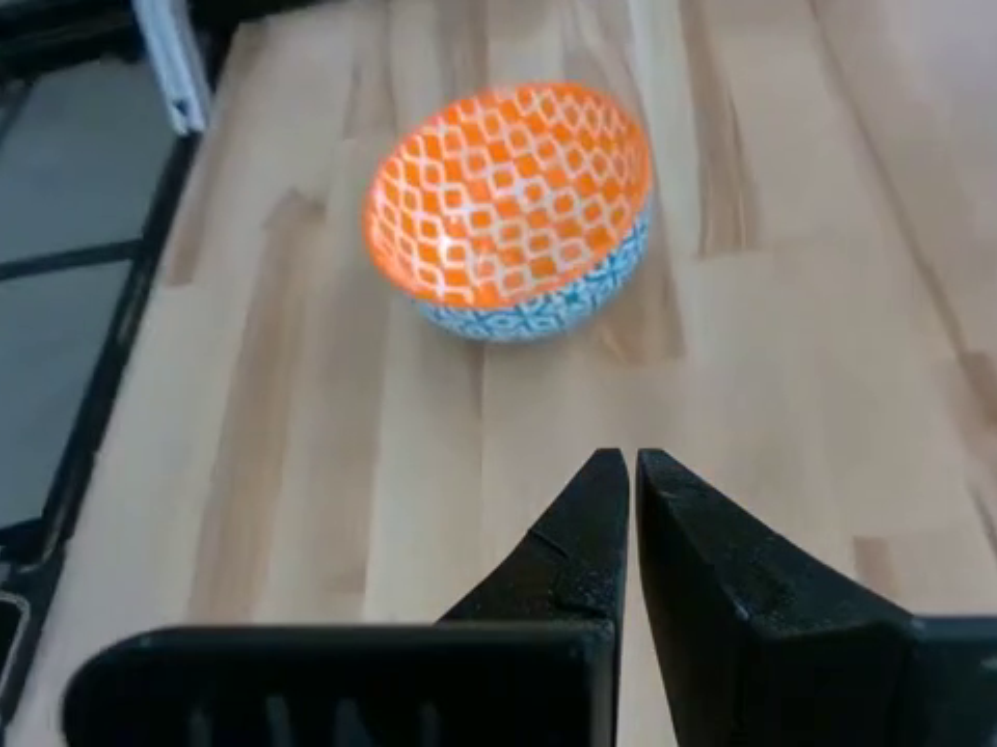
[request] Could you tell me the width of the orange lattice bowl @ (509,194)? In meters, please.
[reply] 0.114 m
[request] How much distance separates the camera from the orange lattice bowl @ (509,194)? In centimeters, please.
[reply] 31.4 cm
